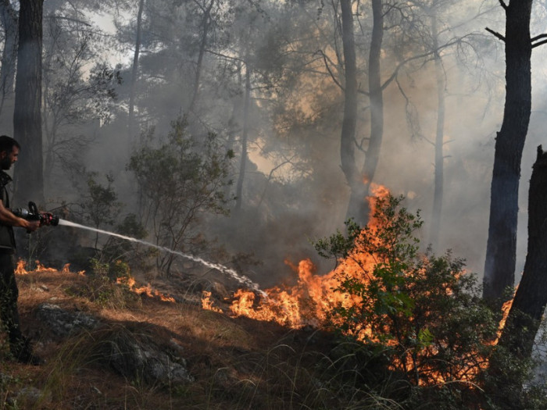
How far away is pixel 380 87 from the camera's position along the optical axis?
15108 millimetres

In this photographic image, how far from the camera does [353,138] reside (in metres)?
14.7

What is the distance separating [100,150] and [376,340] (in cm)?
2693

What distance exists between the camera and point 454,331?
192 inches

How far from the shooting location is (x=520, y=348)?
213 inches

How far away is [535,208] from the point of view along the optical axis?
627 centimetres

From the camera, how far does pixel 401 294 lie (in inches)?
179

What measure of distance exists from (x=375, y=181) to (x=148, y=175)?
16199mm

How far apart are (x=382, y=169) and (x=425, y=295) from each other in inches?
832

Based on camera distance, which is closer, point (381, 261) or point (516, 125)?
point (381, 261)

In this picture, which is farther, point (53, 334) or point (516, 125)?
point (516, 125)

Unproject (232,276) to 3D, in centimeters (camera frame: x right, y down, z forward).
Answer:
(-105, 183, 1293)

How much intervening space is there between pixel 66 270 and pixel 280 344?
4303 millimetres

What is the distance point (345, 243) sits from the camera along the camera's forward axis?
5834 mm

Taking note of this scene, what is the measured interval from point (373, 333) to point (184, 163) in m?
7.17

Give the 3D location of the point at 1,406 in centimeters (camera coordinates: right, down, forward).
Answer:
(-175, 129, 327)

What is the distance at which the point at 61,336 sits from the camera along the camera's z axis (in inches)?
197

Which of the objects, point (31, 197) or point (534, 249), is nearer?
point (534, 249)

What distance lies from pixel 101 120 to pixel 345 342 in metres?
31.3

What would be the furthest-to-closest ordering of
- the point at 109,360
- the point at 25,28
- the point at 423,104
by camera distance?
1. the point at 423,104
2. the point at 25,28
3. the point at 109,360

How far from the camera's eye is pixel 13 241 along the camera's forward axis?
14.8ft

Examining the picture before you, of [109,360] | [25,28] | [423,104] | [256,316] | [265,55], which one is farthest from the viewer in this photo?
[423,104]

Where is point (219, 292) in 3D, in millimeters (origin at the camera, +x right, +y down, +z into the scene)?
(-1068, 1728, 9917)
